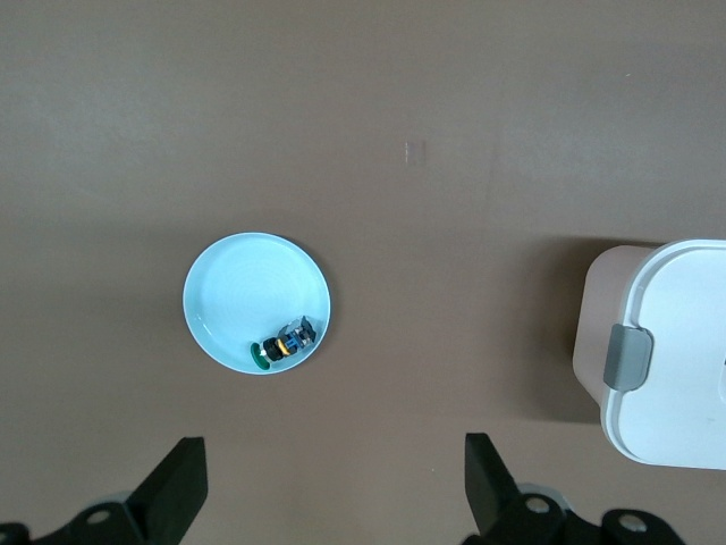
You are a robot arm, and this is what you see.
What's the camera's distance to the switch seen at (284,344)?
About 55.3 cm.

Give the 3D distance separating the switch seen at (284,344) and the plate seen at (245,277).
About 10.0 cm.

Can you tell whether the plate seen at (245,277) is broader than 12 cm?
Yep

